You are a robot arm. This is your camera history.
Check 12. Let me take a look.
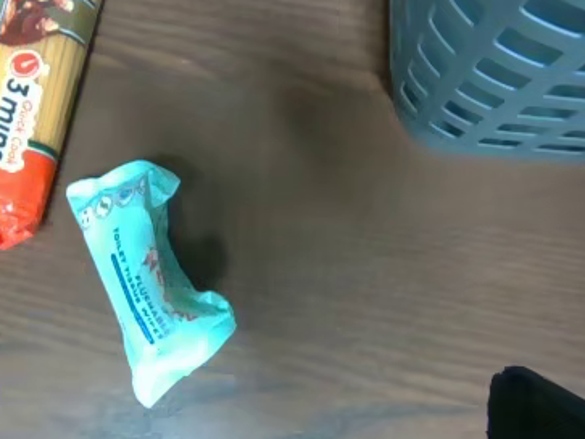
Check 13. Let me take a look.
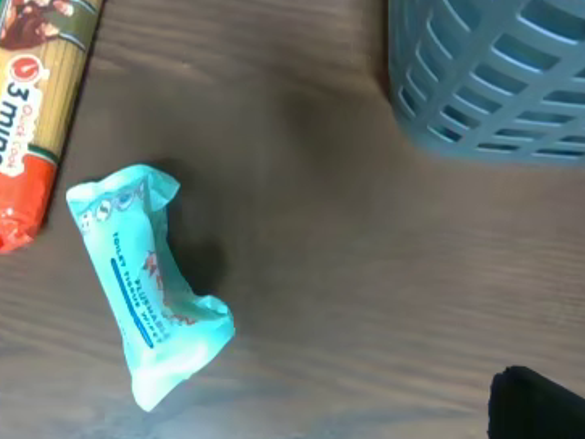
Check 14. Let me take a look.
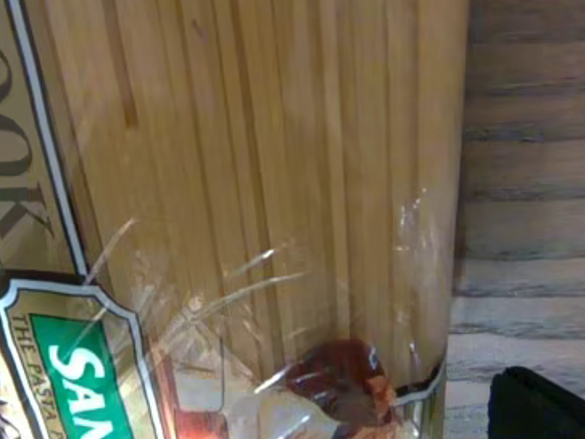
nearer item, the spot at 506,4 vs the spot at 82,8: spot at 82,8
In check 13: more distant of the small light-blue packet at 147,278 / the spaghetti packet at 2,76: spaghetti packet
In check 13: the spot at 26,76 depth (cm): 29
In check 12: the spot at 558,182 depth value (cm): 34
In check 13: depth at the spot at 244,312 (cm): 30
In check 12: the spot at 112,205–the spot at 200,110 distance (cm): 10
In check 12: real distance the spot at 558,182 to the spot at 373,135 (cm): 12
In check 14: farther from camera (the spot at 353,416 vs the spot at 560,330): spot at 560,330
